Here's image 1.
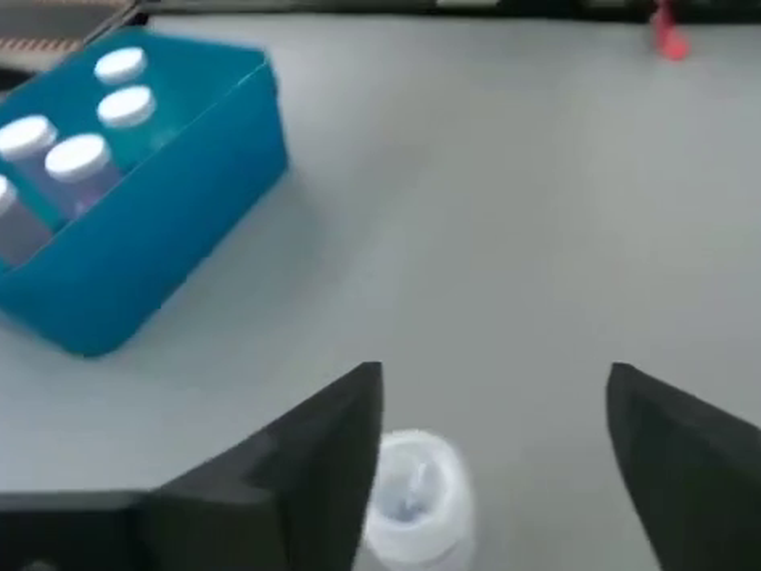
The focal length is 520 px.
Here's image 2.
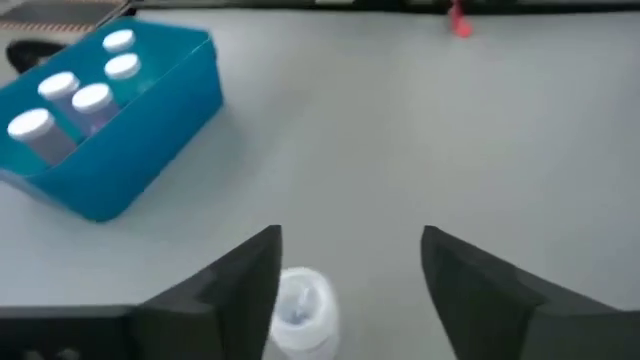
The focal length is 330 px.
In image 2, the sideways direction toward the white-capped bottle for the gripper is left.
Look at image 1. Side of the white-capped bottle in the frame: left.
